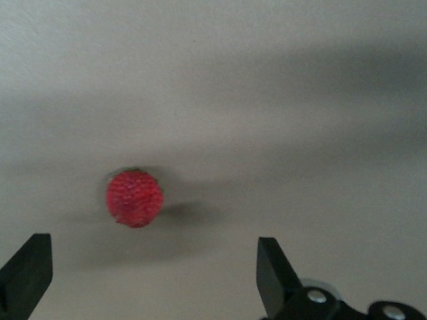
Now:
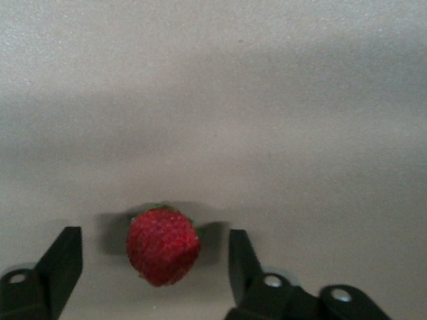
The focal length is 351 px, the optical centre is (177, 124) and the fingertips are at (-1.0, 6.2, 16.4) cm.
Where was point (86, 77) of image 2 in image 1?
[73, 68]
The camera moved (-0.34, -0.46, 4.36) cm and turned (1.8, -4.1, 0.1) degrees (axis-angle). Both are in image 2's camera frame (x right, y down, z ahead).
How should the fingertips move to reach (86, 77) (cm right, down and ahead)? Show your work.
Match in image 1: (73, 68)
Lens distortion: small
Without the rotation = (73, 68) rotated by (-1.8, 4.1, -0.1) degrees = (100, 80)
Shift in x = 100 - 86 = 14 px
Pixels from centre = 100 - 177 = -77 px
Depth = (focal length * move right - pixels from centre * move ahead) / shift = (351 * (-0.34) - (-77) * 4.36) / 14 = (-119.34 - (-335.72)) / 14 = 216.38 / 14 = 15.5 cm
Right of the camera = (x - centre x) * depth / focal length = (86 - 177) * 15.5 / 351 = -4.0 cm
Down from the camera = (y - centre y) * depth / focal length = (77 - 124) * 15.5 / 351 = -2.1 cm
From the fingertips = (right, down, depth) - fingertips = (-4.0, -2.1, 15.5) - (-1.0, 6.2, 16.4) = (-3.0, -8.3, -0.9) cm
Would closing now pinch that exact spot? no
